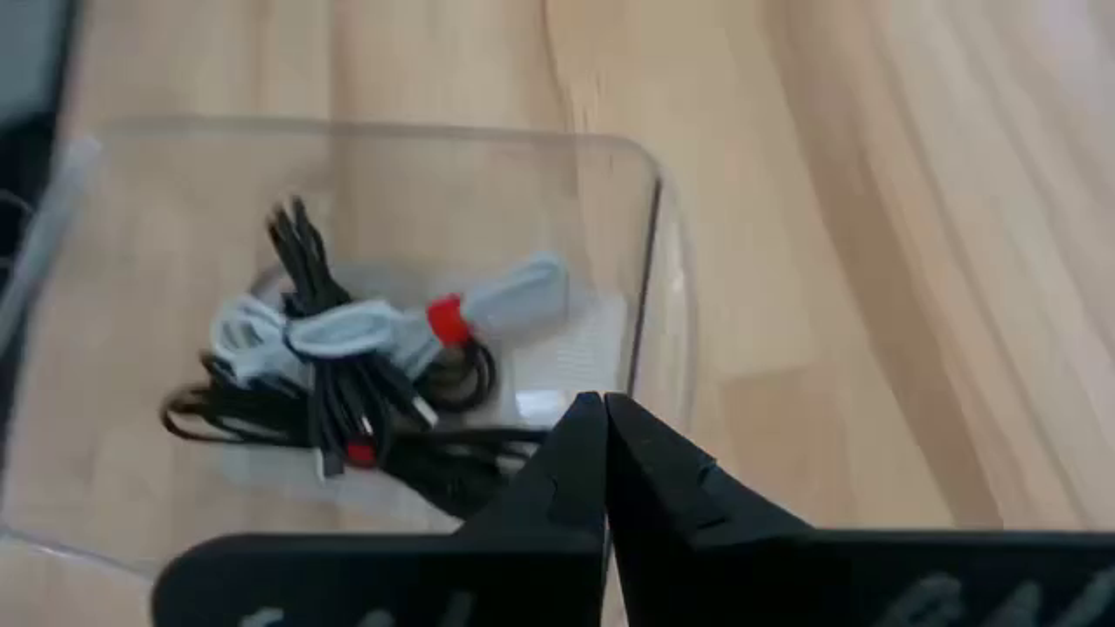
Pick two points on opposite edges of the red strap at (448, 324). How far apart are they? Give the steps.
Real size: about 2.1 cm
Edges: (441, 299), (455, 346)
Size in the image = sqrt((455 - 441)^2 + (346 - 299)^2) = 49 px
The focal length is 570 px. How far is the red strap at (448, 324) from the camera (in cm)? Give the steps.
Distance = focal length * real size / size in the image = 570 * 2.1 / 49 = 24.4 cm
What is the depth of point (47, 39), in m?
0.41
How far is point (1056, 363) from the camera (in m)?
0.23
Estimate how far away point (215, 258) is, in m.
0.32
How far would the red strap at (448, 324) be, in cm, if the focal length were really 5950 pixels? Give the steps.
Distance = focal length * real size / size in the image = 5950 * 2.1 / 49 = 255.0 cm
